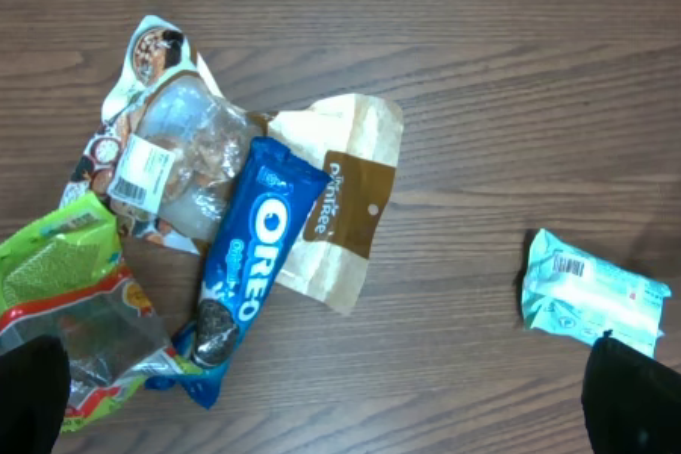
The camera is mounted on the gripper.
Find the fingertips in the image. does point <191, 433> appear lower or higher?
lower

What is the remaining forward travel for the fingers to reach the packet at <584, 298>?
roughly 24cm

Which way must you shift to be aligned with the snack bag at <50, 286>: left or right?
left

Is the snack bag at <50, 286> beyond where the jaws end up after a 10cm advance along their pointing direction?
yes

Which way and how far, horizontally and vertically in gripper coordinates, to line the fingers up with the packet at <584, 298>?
right: 21cm / down: 17cm

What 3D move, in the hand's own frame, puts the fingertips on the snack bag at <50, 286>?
left: 17cm / down: 12cm / forward: 18cm

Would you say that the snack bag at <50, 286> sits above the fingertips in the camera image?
yes

